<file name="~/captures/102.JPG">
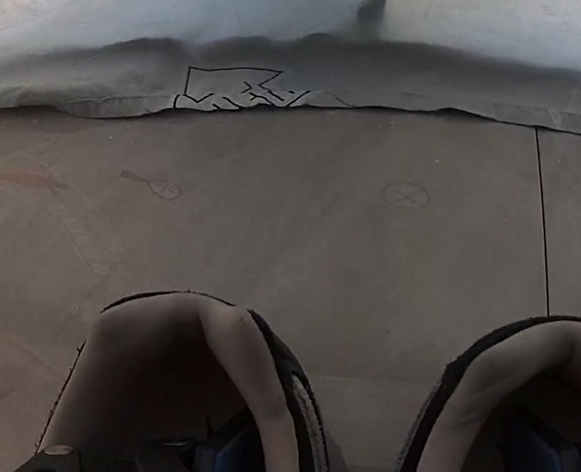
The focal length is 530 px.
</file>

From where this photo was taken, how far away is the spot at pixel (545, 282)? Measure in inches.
7.8
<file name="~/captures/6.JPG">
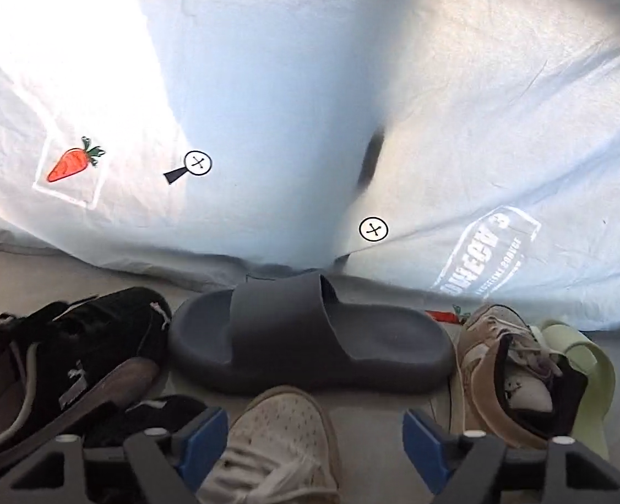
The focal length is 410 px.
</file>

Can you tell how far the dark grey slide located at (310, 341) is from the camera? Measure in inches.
12.5
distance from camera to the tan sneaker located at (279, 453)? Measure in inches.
8.9
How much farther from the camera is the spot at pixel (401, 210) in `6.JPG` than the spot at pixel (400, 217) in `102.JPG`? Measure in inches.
7.8
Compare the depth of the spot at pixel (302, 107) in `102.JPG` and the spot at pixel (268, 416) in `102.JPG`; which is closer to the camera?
spot at pixel (268, 416) in `102.JPG`
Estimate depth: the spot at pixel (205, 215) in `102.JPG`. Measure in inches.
9.5
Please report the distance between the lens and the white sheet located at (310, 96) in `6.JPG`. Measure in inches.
14.0
